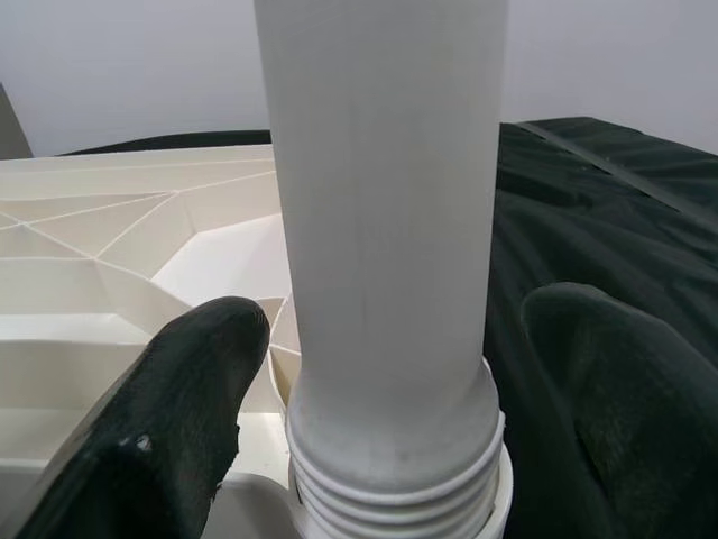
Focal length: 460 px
Input: Estimate the true distance between point (334,409) and point (177,520).
Output: 0.029 m
Input: How much is the distance from point (652,442) to point (583,353)?
Output: 0.018 m
Input: Give the 3D distance separating point (401,454) and point (370,295).
Output: 0.030 m
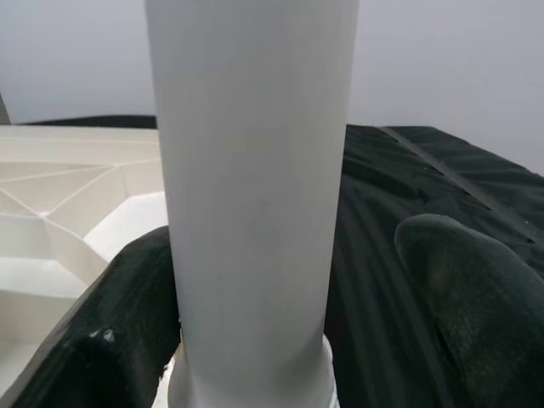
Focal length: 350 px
Input: Estimate the true distance between point (409,220) and point (118,189).
Output: 0.268 m
Input: How much is the distance from point (153,303) to point (317,309)?
Output: 0.034 m
Input: Give the 3D distance separating point (162,71) and point (511,306).
Output: 0.072 m
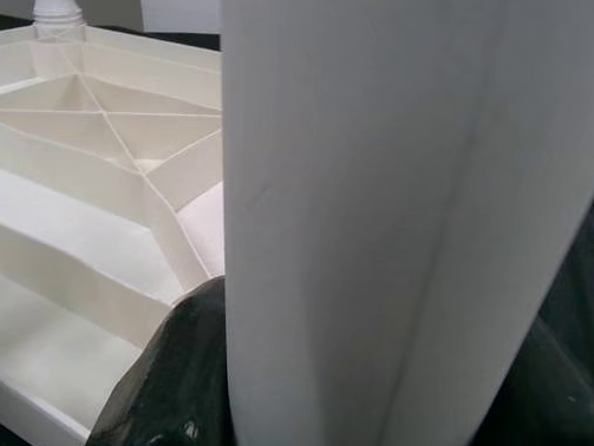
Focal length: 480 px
Input: Estimate the true distance between point (575,314) and point (58,308).
Output: 0.214 m
Input: How much is the distance from point (6,427) to point (56,93)?
Output: 0.267 m
Input: Give the 3D distance separating point (540,144) and point (544,369).
Output: 0.026 m
